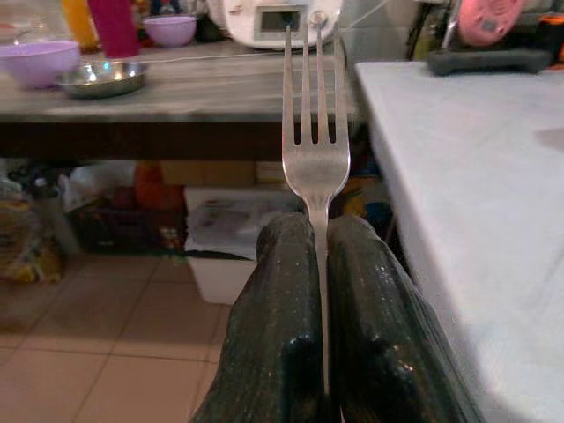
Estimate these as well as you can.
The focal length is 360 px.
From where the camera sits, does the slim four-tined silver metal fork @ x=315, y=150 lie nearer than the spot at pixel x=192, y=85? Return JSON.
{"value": true}

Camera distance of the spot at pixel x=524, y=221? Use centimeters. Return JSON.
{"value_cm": 28.3}

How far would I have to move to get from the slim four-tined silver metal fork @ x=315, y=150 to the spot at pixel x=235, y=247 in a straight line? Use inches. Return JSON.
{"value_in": 33.6}

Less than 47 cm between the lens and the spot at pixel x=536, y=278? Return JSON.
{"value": true}

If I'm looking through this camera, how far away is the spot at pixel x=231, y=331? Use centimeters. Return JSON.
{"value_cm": 6.1}

